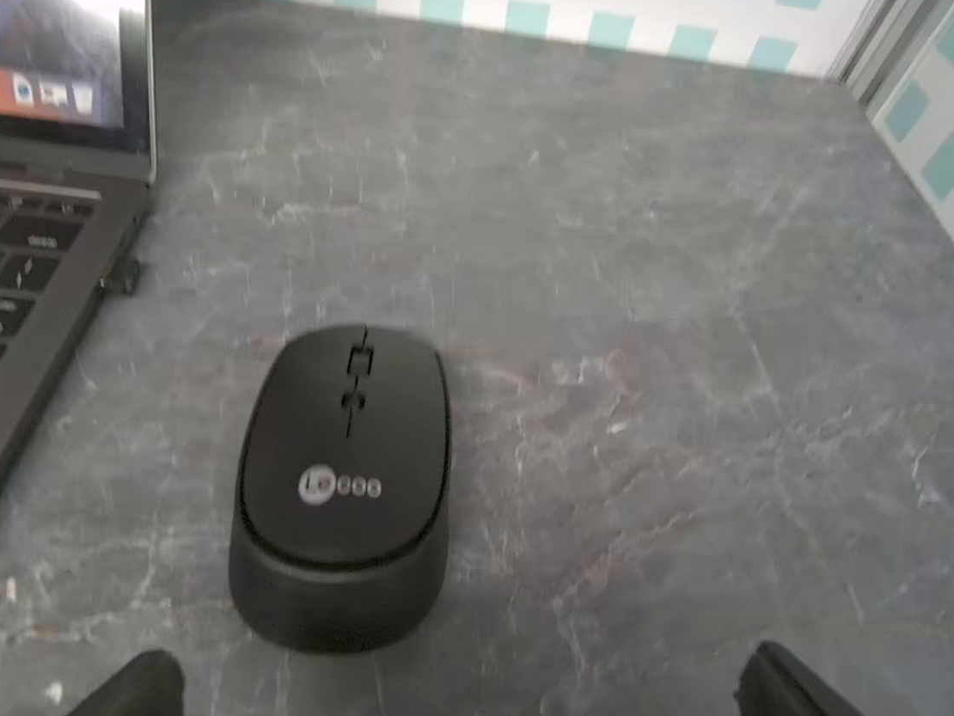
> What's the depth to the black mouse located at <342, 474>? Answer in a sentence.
The black mouse located at <342, 474> lies at roughly 153 millimeters from the camera.
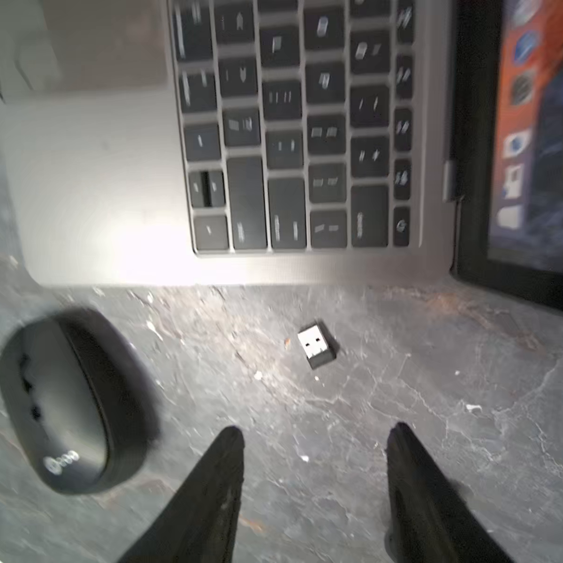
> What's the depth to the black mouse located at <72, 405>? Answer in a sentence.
The black mouse located at <72, 405> lies at roughly 161 millimeters from the camera.
